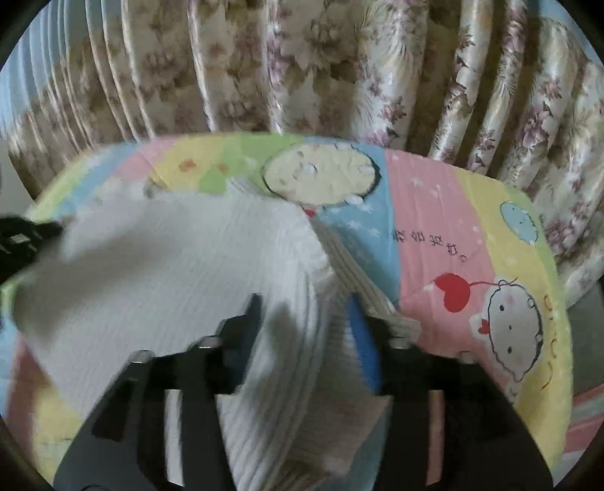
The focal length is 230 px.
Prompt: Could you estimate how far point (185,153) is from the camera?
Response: 31.4 centimeters or so.

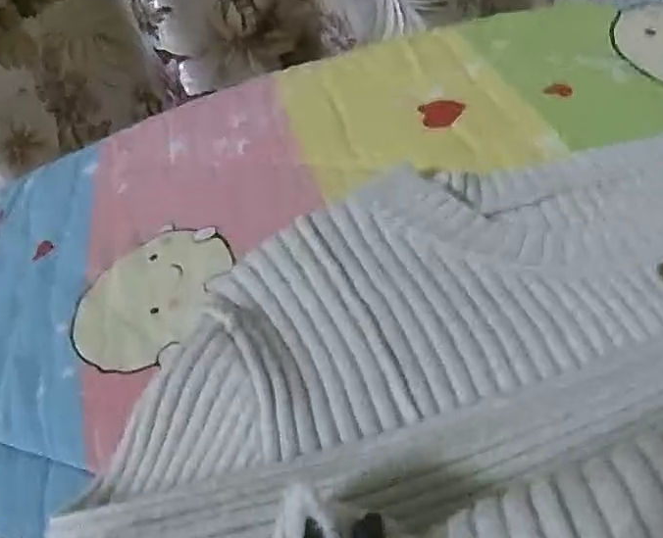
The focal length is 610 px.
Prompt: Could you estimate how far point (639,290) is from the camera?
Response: 18.6 centimeters or so.

